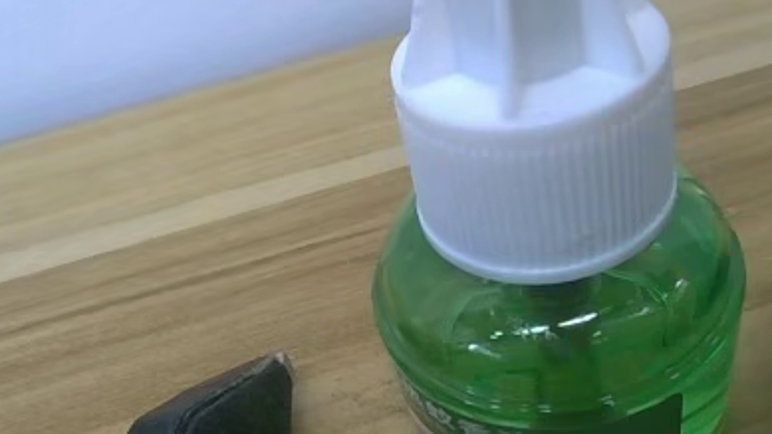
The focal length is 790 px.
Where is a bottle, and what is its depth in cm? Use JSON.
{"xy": [560, 278], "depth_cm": 7.5}
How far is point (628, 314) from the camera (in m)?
0.080
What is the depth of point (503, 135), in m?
0.062
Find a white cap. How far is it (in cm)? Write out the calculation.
Pixel: (528, 70)
Edge pixels: (399, 45), (669, 45)
Span in the image = 669 - 399 = 270 px
Actual span: about 2.3 cm
Distance from the camera = focal length * actual span / span in the image = 790 * 2.3 / 270 = 6.7 cm
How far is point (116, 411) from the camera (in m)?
0.117
